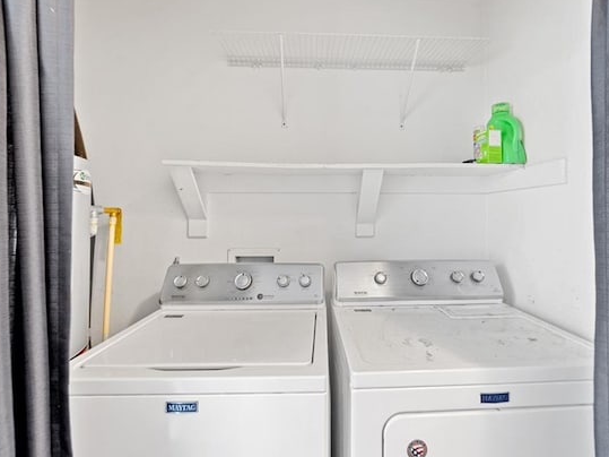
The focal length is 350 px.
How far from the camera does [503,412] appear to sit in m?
0.88

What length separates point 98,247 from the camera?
5.45ft

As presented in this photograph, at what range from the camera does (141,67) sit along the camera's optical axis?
1.92m

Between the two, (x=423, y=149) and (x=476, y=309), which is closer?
(x=476, y=309)

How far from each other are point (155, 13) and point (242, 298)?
158 cm

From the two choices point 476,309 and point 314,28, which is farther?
point 314,28

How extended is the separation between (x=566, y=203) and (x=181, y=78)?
6.22 ft

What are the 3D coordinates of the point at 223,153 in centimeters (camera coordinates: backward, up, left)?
(-191, 40, 43)

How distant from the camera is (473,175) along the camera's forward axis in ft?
5.95

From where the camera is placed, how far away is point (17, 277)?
722 mm

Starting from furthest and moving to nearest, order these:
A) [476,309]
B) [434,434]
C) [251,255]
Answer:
[251,255] > [476,309] > [434,434]

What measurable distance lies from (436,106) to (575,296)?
1.18 meters

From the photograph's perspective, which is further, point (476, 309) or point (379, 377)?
point (476, 309)

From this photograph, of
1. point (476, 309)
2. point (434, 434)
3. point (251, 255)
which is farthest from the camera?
point (251, 255)

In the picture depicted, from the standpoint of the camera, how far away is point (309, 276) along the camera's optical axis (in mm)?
1640

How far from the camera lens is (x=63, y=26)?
2.52 ft

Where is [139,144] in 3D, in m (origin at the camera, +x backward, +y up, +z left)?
(-1.91, 0.44, 0.86)

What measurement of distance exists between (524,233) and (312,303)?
1.00 m

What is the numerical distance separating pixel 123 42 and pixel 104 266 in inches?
46.6

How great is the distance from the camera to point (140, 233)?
6.26ft

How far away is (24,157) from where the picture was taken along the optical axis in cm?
71

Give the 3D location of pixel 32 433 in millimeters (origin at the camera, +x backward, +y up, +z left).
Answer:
(-708, -392, 518)

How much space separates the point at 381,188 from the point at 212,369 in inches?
49.8
